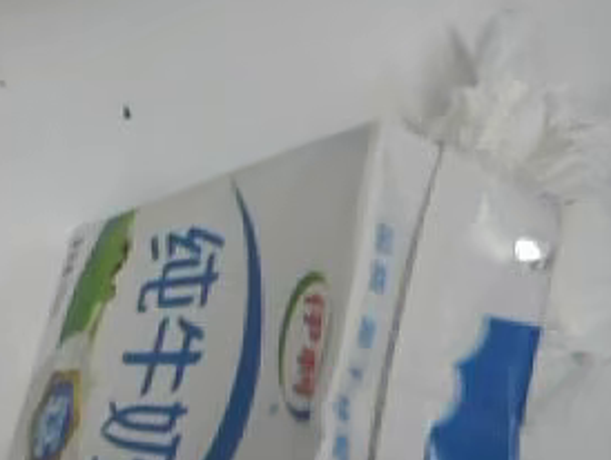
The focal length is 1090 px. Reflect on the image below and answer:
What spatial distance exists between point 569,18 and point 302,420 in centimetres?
24.2

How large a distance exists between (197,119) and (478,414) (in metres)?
0.14

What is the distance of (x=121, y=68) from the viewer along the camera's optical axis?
25.0cm

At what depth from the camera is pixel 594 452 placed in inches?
12.63

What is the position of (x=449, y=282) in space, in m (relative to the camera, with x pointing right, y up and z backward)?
(0.018, -0.007, -0.142)

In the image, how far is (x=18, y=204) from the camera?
23.0 centimetres

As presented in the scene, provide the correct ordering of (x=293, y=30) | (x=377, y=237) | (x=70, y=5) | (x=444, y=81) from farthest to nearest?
(x=444, y=81)
(x=293, y=30)
(x=70, y=5)
(x=377, y=237)

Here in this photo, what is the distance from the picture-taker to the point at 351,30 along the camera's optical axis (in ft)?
0.96

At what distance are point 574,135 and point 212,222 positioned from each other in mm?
163

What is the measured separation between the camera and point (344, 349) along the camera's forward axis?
13.1 centimetres

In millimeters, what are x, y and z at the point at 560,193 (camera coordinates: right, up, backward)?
(69, 10, -306)

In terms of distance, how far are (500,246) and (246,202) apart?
3.7cm

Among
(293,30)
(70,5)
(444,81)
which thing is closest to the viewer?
(70,5)

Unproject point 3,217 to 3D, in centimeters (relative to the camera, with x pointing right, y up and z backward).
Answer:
(-6.4, 0.3, -22.8)

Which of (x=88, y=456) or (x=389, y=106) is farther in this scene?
(x=389, y=106)

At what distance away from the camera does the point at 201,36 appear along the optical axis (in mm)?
265

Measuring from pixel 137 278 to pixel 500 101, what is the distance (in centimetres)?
13.7

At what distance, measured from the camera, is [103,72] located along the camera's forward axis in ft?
0.81

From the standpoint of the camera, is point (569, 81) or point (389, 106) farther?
point (569, 81)

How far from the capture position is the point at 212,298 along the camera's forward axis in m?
0.16

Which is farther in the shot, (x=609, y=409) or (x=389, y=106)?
(x=609, y=409)

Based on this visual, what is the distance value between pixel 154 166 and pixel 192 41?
3.3 cm

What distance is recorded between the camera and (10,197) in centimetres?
22.9
